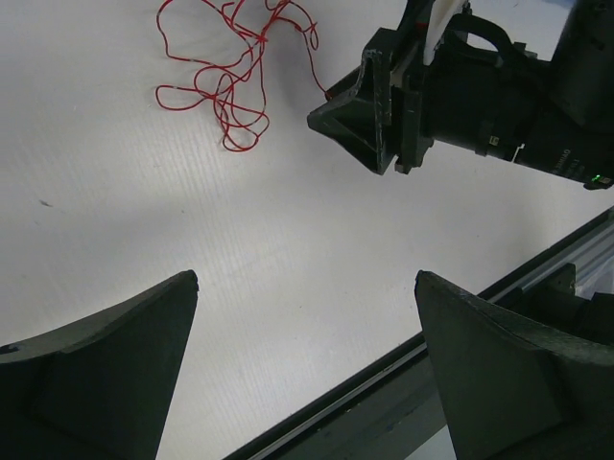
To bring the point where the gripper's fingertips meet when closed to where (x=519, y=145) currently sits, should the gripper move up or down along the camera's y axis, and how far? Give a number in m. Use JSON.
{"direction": "up", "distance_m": 0.067}

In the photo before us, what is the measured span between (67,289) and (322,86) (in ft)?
0.841

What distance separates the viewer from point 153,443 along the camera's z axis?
0.109m

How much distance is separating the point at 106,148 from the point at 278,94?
13.9 centimetres

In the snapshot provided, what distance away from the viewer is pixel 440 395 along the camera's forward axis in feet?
0.402

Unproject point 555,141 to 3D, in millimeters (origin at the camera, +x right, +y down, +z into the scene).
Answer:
(128, -49, 193)

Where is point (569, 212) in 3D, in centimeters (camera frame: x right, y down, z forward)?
(41.7, -3.8, 59.7)

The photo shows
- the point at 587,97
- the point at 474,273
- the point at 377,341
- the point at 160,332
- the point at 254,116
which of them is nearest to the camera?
the point at 160,332

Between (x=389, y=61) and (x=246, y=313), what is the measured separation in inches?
9.27

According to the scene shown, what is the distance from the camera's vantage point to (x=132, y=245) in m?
0.276

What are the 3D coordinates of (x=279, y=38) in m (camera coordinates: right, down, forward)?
(-0.024, -0.159, 0.302)

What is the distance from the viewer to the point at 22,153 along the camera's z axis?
233 mm

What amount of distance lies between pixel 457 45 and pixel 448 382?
7.04 inches

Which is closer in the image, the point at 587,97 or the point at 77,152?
the point at 587,97

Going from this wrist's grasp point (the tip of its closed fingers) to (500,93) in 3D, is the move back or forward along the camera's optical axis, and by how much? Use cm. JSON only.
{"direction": "forward", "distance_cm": 4.7}

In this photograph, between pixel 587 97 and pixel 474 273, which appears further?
pixel 474 273

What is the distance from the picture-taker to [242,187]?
0.310 meters

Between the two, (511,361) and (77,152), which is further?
(77,152)

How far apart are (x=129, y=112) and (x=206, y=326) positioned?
0.579ft

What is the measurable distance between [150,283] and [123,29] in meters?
0.178

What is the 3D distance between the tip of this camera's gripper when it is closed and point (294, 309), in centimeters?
21.9

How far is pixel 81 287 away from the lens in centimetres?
26.4

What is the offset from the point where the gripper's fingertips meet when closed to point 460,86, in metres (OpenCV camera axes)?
(0.084, -0.099, 0.054)

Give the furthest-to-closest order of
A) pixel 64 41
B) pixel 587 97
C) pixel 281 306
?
pixel 281 306 > pixel 64 41 > pixel 587 97

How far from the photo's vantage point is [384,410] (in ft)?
1.489

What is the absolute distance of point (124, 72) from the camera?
0.825 feet

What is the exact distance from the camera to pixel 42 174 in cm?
24.0
